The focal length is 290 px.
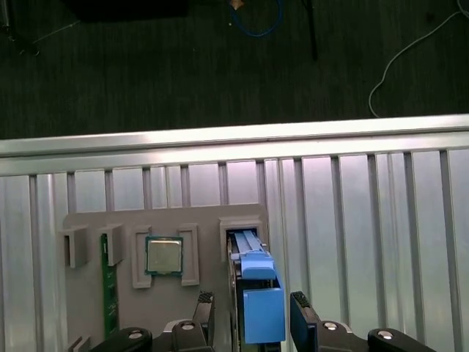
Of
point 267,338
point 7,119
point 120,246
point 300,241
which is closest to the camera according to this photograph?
point 267,338

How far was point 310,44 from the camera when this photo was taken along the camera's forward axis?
114.7cm

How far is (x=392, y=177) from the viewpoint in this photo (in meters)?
0.306

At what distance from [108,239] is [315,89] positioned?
1.059 metres

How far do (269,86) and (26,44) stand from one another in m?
0.924

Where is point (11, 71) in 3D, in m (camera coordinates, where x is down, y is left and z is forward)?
(-0.417, 0.870, 1.116)

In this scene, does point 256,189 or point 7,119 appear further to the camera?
point 7,119

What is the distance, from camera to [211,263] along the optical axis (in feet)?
0.949

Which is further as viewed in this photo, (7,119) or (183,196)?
(7,119)

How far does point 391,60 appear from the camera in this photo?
1.159 metres

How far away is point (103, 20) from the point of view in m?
1.120

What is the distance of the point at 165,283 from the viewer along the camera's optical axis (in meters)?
0.288

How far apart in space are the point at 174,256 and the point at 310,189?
0.502ft

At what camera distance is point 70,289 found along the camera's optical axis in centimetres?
28.8

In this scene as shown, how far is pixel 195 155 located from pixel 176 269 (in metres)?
0.115

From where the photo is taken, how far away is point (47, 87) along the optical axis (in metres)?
1.116

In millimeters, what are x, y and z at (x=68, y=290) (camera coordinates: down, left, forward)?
(112, 167, 288)

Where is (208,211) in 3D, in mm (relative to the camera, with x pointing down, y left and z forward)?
(32, 26, 293)

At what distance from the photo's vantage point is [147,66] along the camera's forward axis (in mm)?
1123

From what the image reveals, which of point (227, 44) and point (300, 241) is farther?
point (227, 44)

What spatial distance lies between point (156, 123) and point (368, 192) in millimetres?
952

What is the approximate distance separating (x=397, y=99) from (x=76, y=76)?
127.5 centimetres

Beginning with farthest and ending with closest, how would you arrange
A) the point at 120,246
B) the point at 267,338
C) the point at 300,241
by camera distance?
the point at 300,241, the point at 120,246, the point at 267,338
